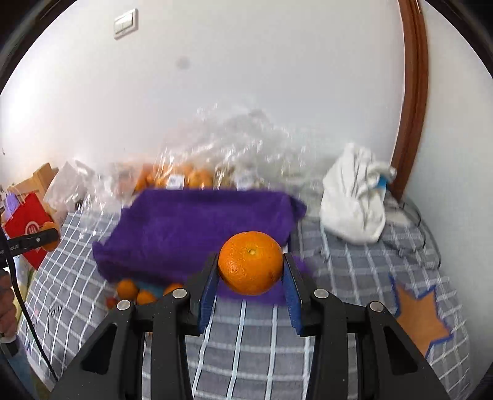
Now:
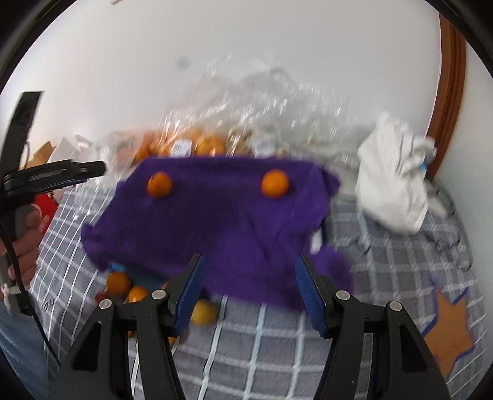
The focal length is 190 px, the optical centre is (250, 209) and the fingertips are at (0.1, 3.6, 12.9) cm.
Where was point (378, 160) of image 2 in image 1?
[337, 185]
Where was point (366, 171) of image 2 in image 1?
[327, 196]
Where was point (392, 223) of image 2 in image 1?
[349, 236]
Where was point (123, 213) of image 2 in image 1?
[131, 233]
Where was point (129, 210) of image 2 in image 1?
[135, 231]
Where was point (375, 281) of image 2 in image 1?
[334, 282]
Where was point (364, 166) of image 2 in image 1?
[326, 192]
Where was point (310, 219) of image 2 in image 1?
[279, 237]
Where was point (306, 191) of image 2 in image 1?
[277, 215]
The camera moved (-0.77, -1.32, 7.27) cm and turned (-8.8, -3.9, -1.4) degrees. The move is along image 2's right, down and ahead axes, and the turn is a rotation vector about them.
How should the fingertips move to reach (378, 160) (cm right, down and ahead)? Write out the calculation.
In image 1: (337, 185)
Lens distortion: too large to triangulate
Depth by eye ≈ 23.0 cm
Right of the camera ≈ 19.2 cm
Down from the camera ≈ -7.4 cm
From the fingertips = (right, down, depth) − fingertips = (19.2, -7.4, 23.0) − (0.1, 3.6, 12.9) = (19.1, -11.0, 10.1) cm
Between the fingers? no
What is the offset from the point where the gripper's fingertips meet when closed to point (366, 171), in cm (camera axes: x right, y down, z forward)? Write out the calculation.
In image 1: (327, 196)
Lens distortion: too large to triangulate
Depth by eye ≈ 25.4 cm
Right of the camera ≈ 18.2 cm
Down from the camera ≈ -5.9 cm
From the fingertips = (right, down, depth) − fingertips = (18.2, -5.9, 25.4) − (0.1, 3.6, 12.9) = (18.1, -9.5, 12.5) cm
Between the fingers? no
